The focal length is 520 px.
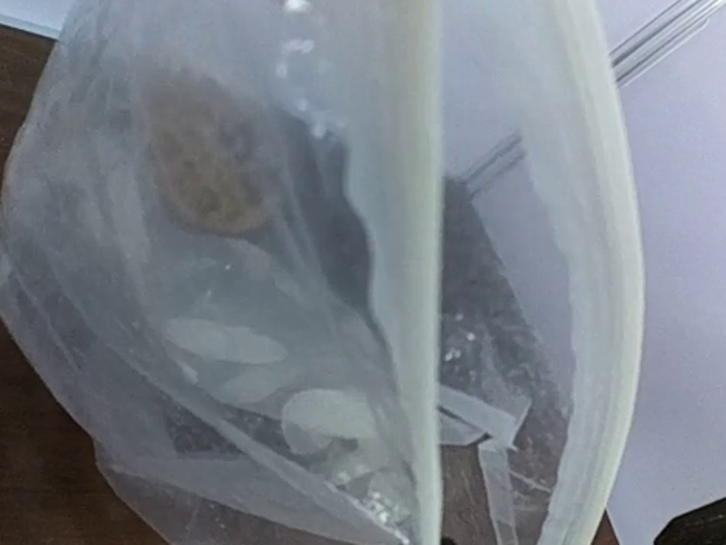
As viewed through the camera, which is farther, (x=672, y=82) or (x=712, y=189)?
(x=672, y=82)

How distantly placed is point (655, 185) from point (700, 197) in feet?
0.191

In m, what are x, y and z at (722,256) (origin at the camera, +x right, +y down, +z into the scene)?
(0.388, -0.021, 0.472)

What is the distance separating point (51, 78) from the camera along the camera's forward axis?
313 mm

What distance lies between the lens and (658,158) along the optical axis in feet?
1.771

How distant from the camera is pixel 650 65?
55.8 centimetres

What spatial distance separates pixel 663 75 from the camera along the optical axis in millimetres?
545

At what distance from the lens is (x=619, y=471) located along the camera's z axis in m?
0.515

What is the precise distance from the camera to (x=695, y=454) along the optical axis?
45.6cm

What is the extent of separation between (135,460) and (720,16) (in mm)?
740

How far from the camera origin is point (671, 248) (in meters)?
0.516

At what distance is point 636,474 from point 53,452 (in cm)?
56.1

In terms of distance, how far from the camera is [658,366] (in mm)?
507

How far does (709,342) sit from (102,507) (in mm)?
559

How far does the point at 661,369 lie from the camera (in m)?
0.503

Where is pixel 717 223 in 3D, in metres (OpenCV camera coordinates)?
(0.388, -0.058, 0.480)

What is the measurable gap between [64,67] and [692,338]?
0.636 meters

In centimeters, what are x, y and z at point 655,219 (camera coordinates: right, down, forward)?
(33.7, -6.5, 53.5)

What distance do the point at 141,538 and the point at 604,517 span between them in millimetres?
467
